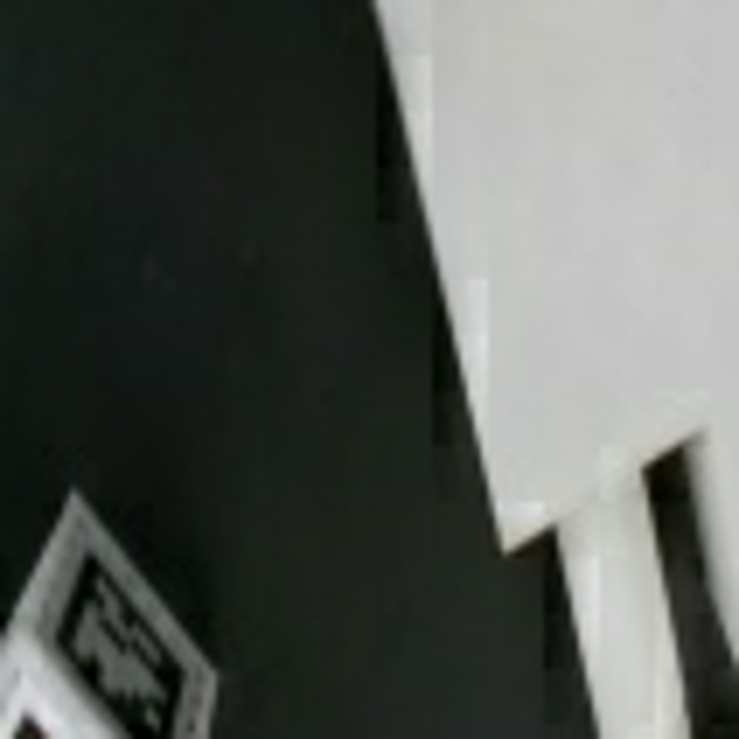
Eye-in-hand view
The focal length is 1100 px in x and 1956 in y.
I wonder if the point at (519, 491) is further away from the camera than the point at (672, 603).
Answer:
Nope.
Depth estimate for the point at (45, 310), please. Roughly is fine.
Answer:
About 0.18 m.
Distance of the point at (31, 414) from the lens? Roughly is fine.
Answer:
About 0.18 m.
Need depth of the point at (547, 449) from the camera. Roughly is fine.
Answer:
About 0.15 m.
